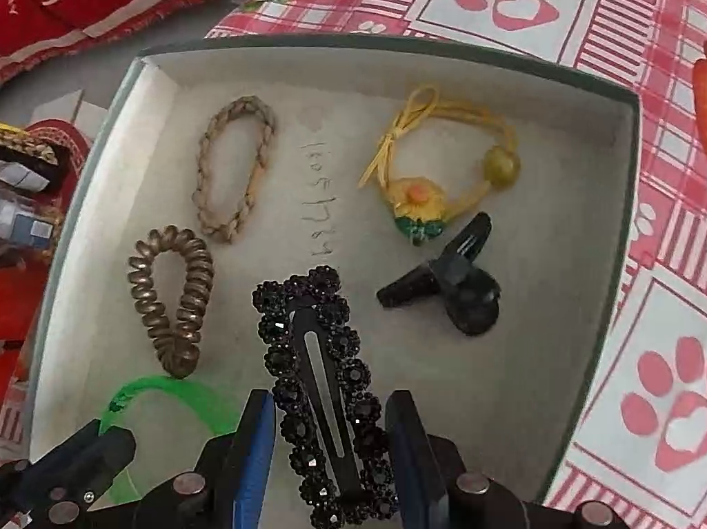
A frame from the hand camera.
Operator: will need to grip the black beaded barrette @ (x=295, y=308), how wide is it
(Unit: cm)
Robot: I'd put it at 2.5 cm.
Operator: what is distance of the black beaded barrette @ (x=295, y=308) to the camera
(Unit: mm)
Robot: Around 123 mm.
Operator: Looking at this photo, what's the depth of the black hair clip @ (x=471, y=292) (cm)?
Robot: Depth: 12.0 cm.
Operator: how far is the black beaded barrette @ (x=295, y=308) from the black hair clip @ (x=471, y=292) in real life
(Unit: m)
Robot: My estimate is 0.052 m.
